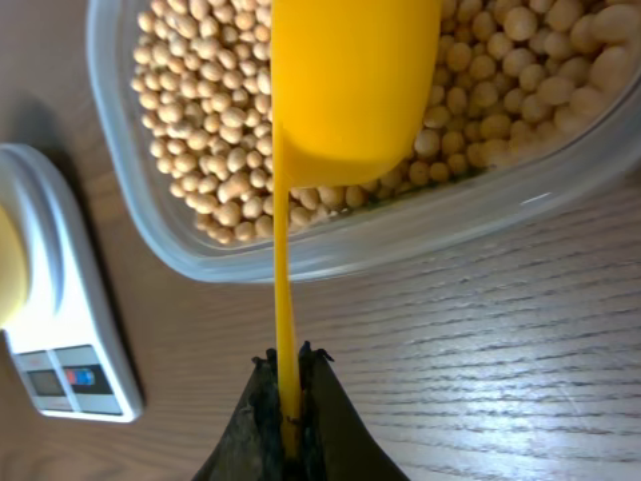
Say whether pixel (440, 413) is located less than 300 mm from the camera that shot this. Yes.
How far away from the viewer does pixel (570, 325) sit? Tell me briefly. Looks like 153 mm.
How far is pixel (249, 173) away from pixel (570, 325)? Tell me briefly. I'd say 119 mm.
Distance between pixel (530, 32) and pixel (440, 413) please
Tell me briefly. It comes to 142 mm.
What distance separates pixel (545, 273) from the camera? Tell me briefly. Its depth is about 154 mm.
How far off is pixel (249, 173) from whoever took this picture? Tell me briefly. Roughly 141 mm.
